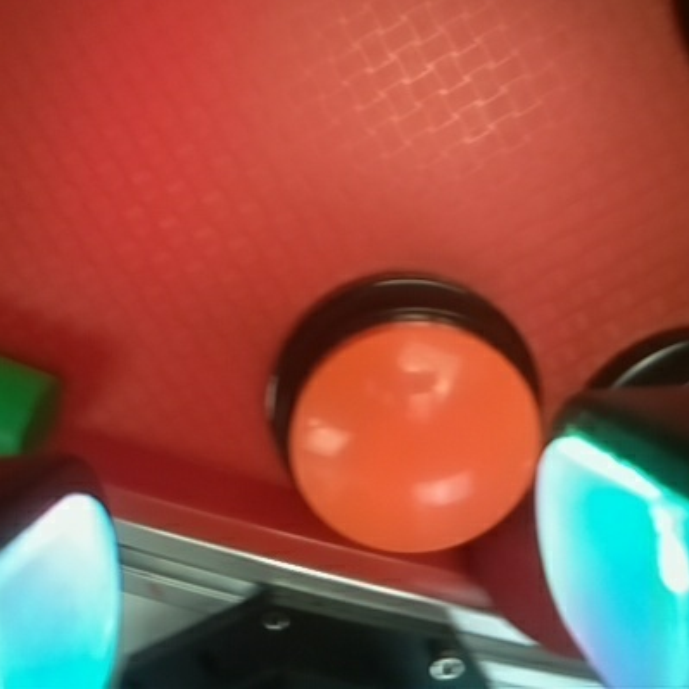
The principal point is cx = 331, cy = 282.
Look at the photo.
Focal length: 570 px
- Give the position of the orange button in the camera frame (x right, y down, z forward), in inches.
= (0.9, 1.6, 6.2)
